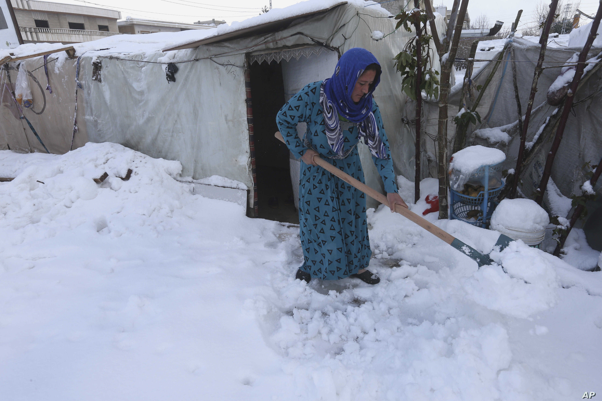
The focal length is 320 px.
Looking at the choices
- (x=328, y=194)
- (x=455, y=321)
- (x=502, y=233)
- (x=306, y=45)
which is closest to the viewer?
(x=455, y=321)

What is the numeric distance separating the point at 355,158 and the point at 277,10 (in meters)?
1.76

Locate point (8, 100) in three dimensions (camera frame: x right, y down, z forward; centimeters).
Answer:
(-586, -200, 646)

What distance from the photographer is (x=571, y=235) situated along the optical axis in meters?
3.08

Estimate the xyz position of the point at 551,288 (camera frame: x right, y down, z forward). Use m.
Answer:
(1.42, 0.50, 1.82)

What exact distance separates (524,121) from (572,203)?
0.85m

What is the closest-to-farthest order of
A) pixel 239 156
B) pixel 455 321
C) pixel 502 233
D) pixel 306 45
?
pixel 455 321
pixel 502 233
pixel 306 45
pixel 239 156

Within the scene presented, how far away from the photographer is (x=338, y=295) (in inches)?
100

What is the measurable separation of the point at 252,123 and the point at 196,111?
2.56 ft

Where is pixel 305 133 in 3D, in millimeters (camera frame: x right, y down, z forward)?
(30, -487, 2352)

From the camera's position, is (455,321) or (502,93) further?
(502,93)

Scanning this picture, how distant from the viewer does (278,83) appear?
6.41 meters

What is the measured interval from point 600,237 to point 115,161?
566 centimetres

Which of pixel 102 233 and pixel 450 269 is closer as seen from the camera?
pixel 450 269

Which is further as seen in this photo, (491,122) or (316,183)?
(491,122)

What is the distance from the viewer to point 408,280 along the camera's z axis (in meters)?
2.61

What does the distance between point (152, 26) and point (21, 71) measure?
75.3 feet

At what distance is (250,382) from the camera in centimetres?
175

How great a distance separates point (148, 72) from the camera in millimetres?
4746

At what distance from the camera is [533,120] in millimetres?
3406

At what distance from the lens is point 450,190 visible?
3.33 meters

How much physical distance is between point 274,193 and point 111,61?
3.31 meters

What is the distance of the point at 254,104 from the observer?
21.6 feet
